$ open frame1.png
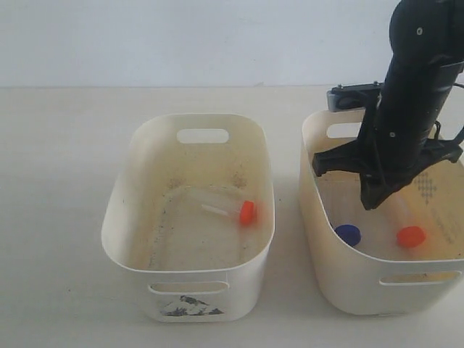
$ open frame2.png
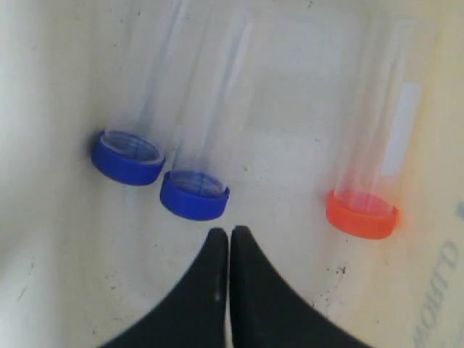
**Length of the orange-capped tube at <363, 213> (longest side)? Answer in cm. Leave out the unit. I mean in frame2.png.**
11

